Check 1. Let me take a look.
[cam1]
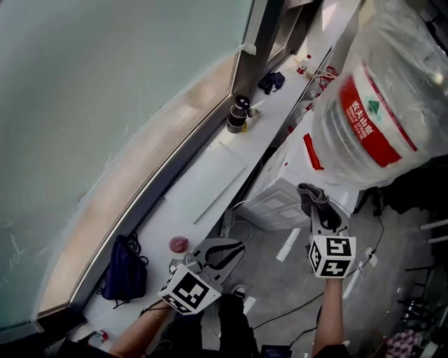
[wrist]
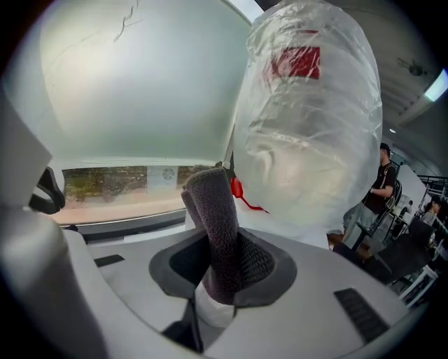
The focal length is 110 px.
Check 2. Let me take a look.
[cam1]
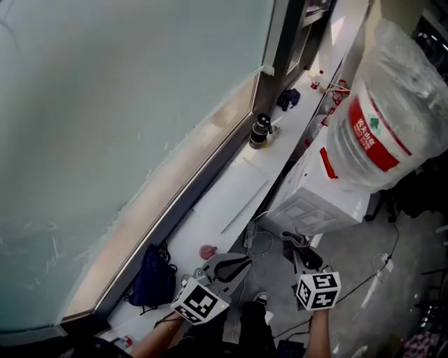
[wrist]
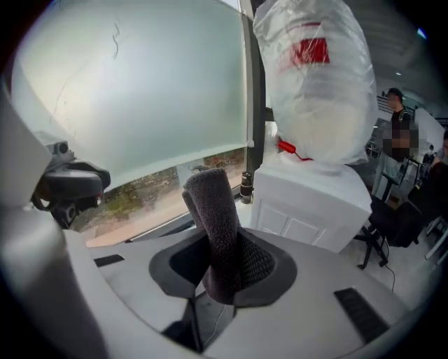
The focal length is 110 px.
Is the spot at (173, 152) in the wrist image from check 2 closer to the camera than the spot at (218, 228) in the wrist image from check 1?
no

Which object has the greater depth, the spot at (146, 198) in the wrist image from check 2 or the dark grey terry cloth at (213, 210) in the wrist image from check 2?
spot at (146, 198) in the wrist image from check 2

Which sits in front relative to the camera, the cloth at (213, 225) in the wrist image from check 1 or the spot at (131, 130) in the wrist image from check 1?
cloth at (213, 225) in the wrist image from check 1

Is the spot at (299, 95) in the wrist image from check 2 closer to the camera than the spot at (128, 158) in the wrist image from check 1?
yes

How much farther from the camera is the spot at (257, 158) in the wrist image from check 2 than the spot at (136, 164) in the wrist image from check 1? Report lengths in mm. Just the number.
407

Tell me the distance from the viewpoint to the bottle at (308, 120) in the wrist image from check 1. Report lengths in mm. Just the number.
89

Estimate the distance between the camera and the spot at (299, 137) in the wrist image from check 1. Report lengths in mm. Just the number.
101

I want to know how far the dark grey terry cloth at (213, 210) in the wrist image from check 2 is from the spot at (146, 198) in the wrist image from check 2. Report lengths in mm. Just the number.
639

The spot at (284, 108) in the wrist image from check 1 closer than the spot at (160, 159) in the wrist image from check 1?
yes

